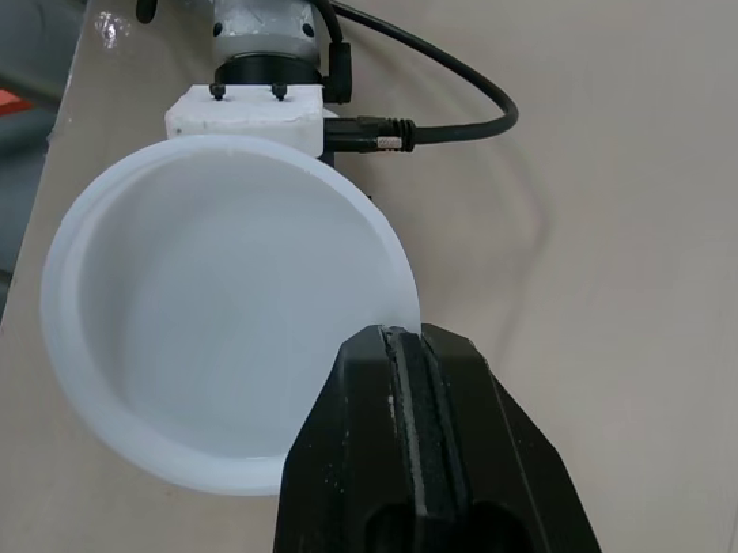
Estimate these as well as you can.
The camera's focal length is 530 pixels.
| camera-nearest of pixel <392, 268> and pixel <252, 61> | Pixel <392, 268>. |
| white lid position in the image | <226, 370> |
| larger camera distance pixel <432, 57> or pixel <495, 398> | Pixel <432, 57>. |
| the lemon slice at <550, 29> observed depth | Not in frame. |
